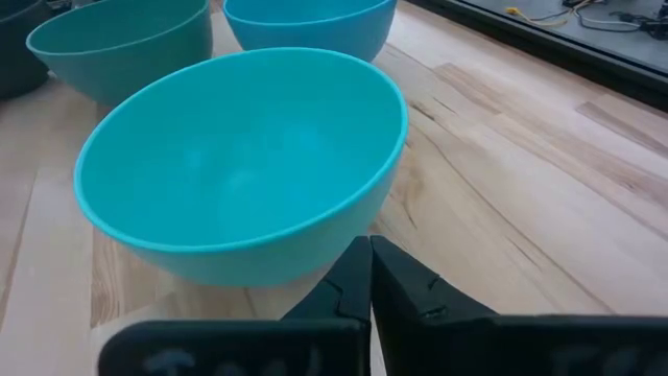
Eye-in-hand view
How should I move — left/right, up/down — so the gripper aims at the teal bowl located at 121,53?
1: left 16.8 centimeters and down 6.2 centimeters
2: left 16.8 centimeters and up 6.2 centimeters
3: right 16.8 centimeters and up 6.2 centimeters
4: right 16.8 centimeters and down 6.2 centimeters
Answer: 2
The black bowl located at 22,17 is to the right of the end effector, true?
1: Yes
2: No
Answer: 2
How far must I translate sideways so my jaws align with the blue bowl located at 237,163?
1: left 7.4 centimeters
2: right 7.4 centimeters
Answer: 1
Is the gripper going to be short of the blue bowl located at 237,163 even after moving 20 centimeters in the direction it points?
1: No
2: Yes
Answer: 1
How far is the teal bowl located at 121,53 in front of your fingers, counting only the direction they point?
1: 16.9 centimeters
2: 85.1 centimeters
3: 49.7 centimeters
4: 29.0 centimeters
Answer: 1
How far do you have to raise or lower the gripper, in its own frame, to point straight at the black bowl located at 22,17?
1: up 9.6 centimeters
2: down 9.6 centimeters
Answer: 1
